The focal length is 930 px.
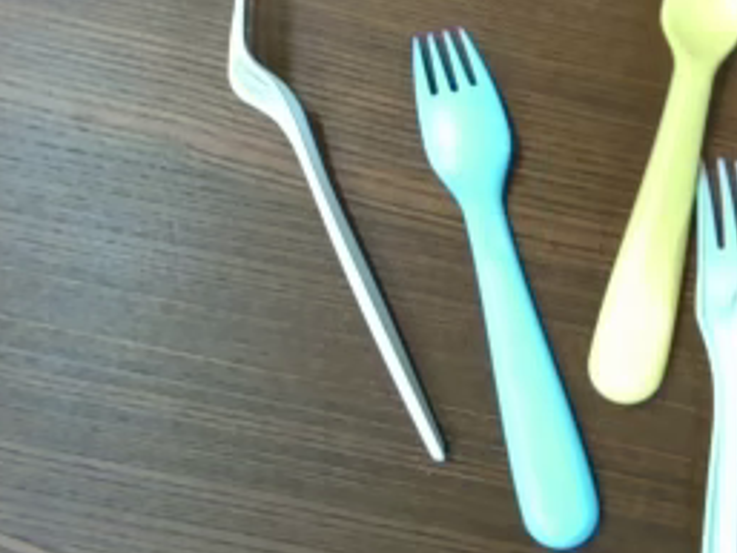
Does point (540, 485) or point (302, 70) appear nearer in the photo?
point (540, 485)

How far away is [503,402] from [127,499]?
4.43 inches

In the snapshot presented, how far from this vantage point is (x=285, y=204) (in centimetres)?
28.4

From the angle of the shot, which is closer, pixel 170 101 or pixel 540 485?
pixel 540 485

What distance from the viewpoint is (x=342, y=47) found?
0.947 ft

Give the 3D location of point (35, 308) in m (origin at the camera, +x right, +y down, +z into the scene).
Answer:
(-0.099, 0.009, 0.285)

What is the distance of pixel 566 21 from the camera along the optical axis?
0.284m

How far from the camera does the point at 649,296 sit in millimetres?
266

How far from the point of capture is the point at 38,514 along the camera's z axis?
0.914 ft

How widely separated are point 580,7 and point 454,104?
0.055m

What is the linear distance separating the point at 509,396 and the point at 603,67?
10.5cm

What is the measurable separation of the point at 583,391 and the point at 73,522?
0.153 m

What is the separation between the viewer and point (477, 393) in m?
0.273

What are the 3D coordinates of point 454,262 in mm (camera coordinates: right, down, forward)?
(26, -4, 278)

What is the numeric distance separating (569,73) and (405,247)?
74 mm

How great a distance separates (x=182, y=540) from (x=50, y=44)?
0.517ft

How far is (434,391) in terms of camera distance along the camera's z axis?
274 millimetres

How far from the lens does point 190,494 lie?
276mm

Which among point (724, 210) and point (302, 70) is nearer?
point (724, 210)

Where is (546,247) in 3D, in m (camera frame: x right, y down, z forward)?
(0.054, -0.009, 0.277)

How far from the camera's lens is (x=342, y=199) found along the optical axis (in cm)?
28.3
